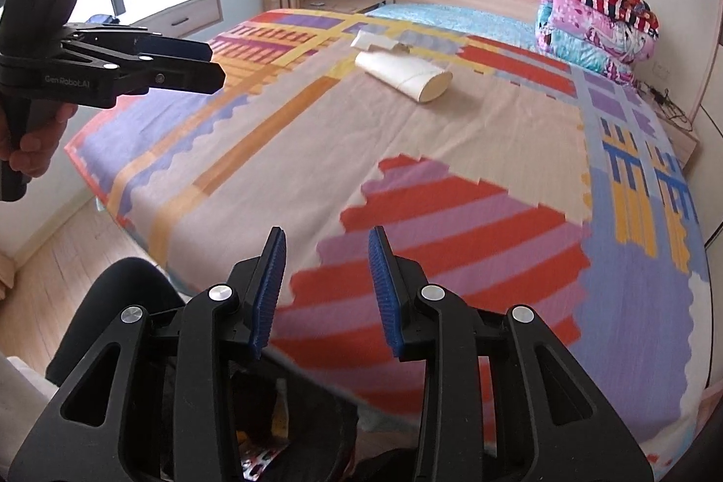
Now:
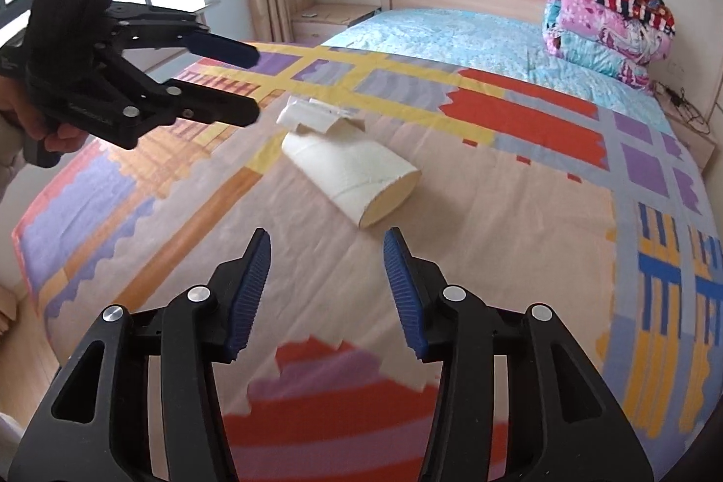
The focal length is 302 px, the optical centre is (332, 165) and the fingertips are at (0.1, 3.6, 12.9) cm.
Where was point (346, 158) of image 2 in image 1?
[406, 62]
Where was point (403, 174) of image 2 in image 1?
[443, 71]
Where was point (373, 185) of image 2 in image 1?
[426, 75]
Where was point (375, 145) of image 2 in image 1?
[421, 59]
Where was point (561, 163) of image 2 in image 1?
[542, 88]
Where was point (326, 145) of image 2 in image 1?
[391, 56]
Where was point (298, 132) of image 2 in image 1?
[369, 50]
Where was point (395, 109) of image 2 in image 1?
[425, 52]
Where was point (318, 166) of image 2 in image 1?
[386, 68]
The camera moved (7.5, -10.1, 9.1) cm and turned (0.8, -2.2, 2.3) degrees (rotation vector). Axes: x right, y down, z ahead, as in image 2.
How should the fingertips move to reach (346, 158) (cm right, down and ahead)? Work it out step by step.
Match in image 1: (406, 62)
Lens distortion: too large to triangulate
Depth by eye ~ 20.1 cm
Right of the camera = (x - centre x) * depth / focal length = (346 - 332) * 20.1 / 302 = 0.9 cm
Down from the camera = (y - centre y) * depth / focal length = (158 - 165) * 20.1 / 302 = -0.5 cm
Offset = (right, down, depth) - fingertips = (0.9, -0.5, 20.1) - (0.1, 3.6, 12.9) = (0.8, -4.1, 7.2) cm
If I closed now, would that point be between the fingertips? no
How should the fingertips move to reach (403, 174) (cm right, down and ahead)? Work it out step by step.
Match in image 1: (443, 71)
Lens distortion: too large to triangulate
Depth by eye ~ 18.5 cm
Right of the camera ~ 4.5 cm
Down from the camera ~ 0.5 cm
Offset = (right, down, depth) - fingertips = (4.5, 0.5, 18.5) - (0.1, 3.6, 12.9) = (4.4, -3.1, 5.6) cm
If I closed now, would that point be between the fingertips? no
